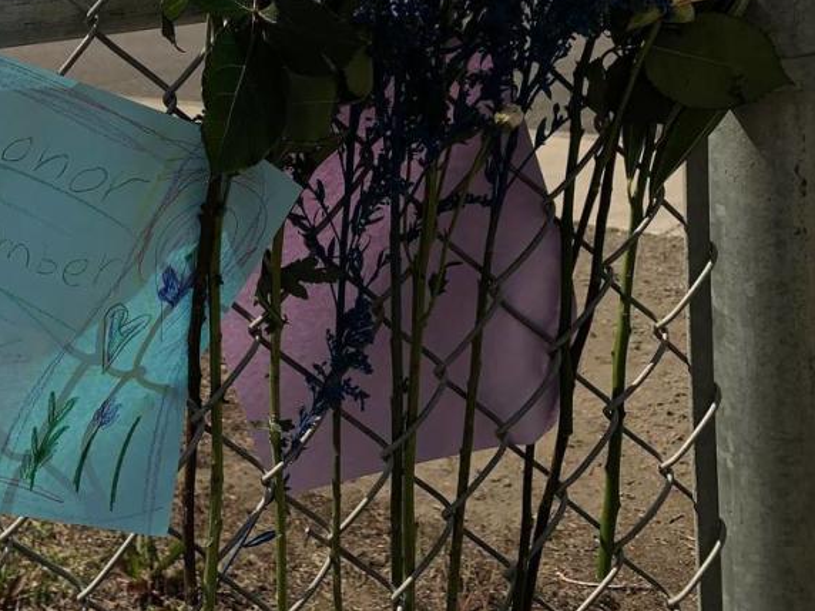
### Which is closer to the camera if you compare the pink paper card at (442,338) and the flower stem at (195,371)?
flower stem

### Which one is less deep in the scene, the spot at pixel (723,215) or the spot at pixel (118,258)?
spot at pixel (118,258)

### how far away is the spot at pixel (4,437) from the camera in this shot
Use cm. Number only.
83.8

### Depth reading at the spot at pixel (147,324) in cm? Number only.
85.3

